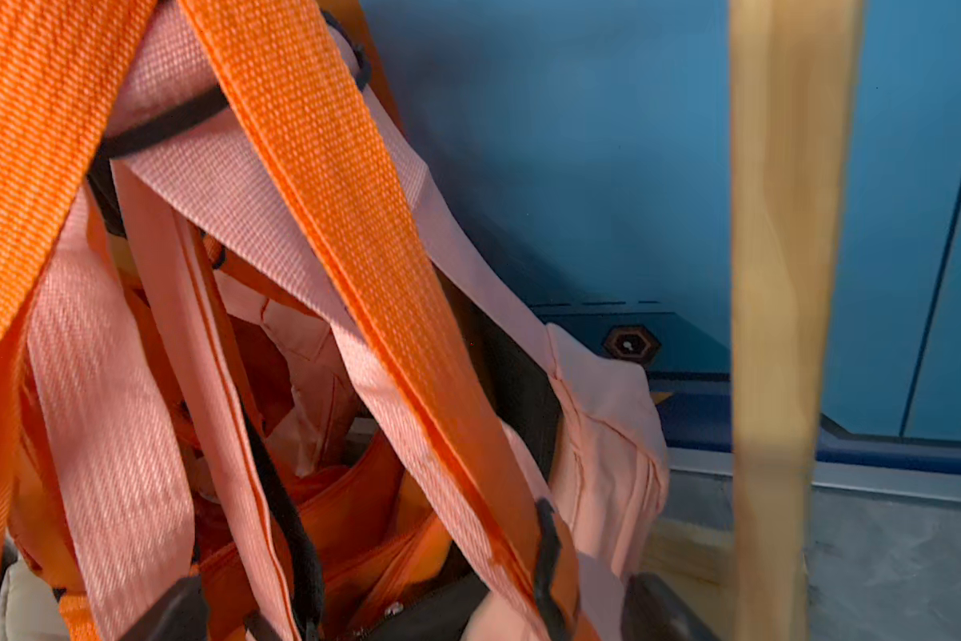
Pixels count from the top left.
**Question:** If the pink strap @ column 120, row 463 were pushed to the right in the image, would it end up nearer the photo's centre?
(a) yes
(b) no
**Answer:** (a) yes

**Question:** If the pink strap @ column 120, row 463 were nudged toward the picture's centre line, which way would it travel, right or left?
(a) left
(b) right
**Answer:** (b) right

